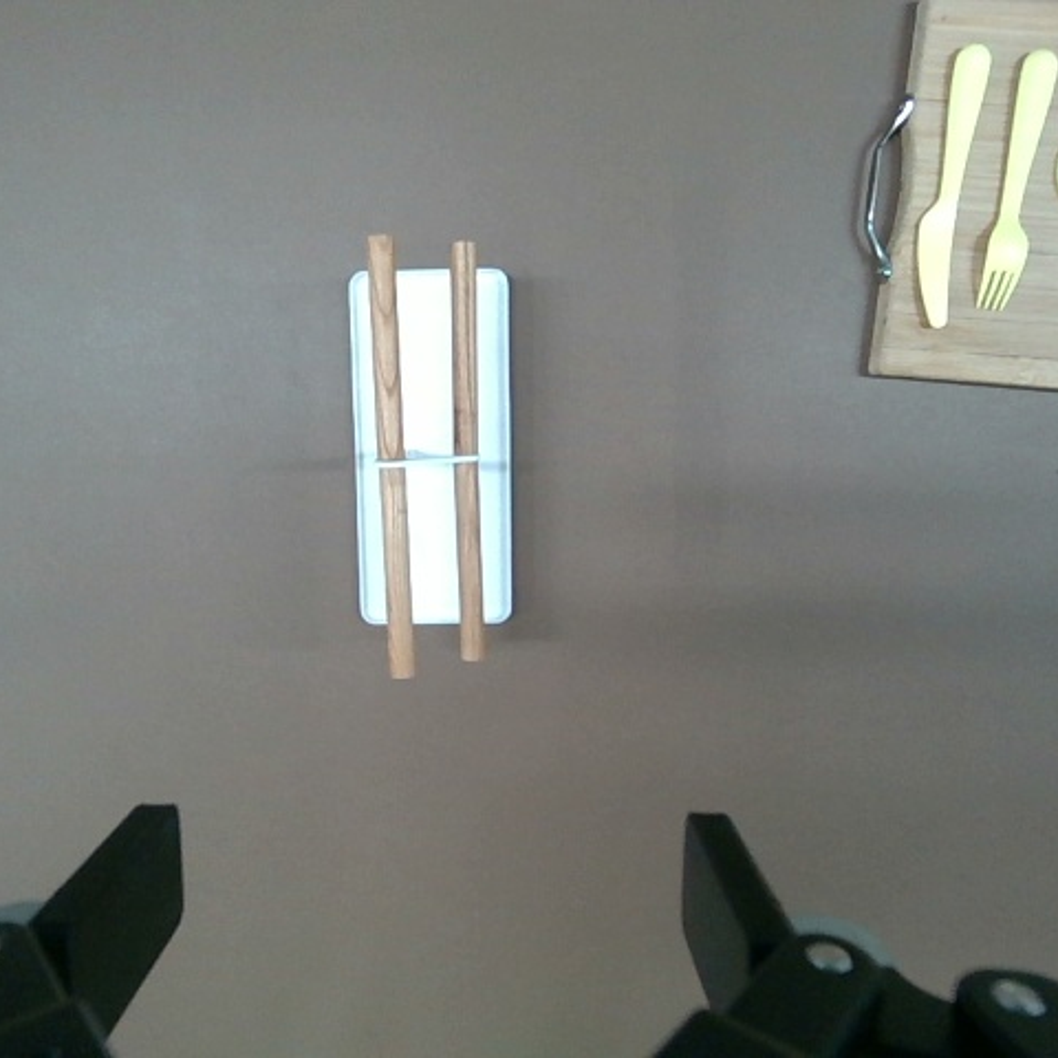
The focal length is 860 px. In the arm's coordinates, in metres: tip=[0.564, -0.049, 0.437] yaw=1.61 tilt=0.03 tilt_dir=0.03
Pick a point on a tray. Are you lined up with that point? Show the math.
Tray: pixel (430, 574)
Where the gripper would land: (470, 579)
Offset right in the picture ≈ -0.028 m
Offset up in the picture ≈ -0.009 m
Picture right, in the arm's axes = (cos(yaw), sin(yaw)) = (cos(1.61), sin(1.61)) = (-0.039, 0.999)
Picture up, in the arm's axes = (-sin(yaw), cos(yaw)) = (-0.999, -0.039)
Move = offset right × picture right + offset up × picture up = -0.028 × (-0.039, 0.999) + (-0.009) × (-0.999, -0.039) = (0.010, -0.028) m
Target = tip + move = (0.564, -0.049) + (0.010, -0.028) = (0.574, -0.077) m
Length of the move = √(0.010² + (-0.028)²) = 0.030 m
Lined up (within 0.02 m)? 0.030 ≥ 0.02, so no
